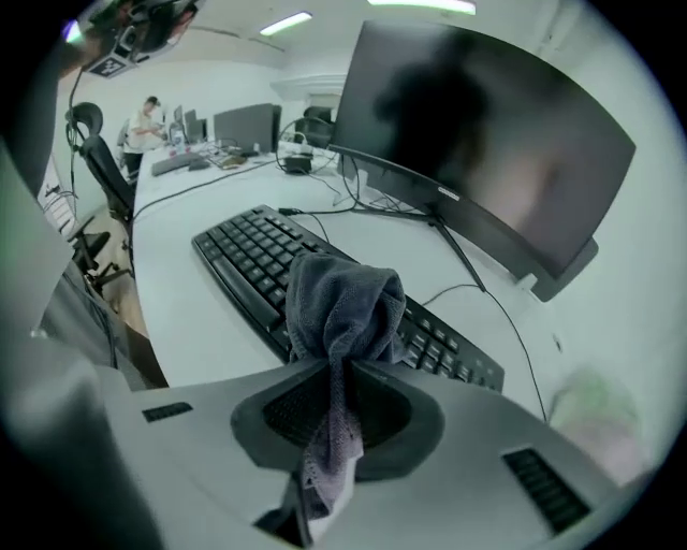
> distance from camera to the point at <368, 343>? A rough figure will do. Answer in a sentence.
Measured from the camera, the point at <368, 343> is 10cm away.
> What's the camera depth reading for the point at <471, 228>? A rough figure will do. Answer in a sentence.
Along the camera's viewing axis, the point at <471, 228> is 36cm out.
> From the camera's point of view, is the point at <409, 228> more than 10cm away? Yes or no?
yes
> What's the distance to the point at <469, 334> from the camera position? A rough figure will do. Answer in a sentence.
The point at <469, 334> is at a depth of 19cm.
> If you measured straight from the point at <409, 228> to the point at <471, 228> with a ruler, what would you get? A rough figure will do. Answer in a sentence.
The segment joining the point at <409, 228> and the point at <471, 228> has a length of 19cm.
